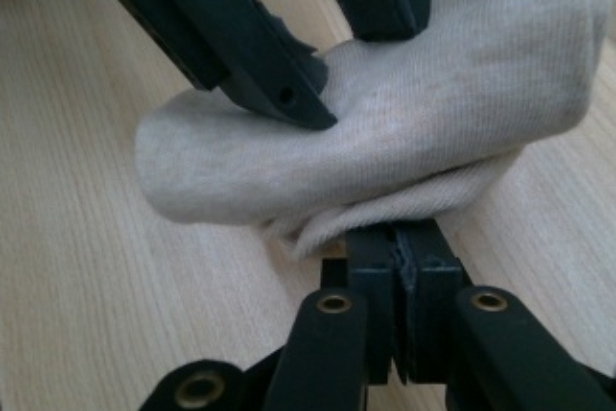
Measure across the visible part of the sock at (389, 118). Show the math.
Actual span ~ 8.3 cm
Edge pixels: (173, 220), (609, 15)
Span in the image = sqrt((609 - 173)**2 + (220 - 15)**2) = 482 px
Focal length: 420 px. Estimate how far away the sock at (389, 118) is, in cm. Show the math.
Depth = focal length * actual span / span in the image = 420 * 8.3 / 482 = 7.2 cm
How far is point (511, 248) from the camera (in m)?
0.108
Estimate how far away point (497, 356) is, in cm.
4.6
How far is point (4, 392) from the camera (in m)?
0.112
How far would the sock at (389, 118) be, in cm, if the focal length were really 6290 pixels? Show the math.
Depth = focal length * actual span / span in the image = 6290 * 8.3 / 482 = 108.3 cm
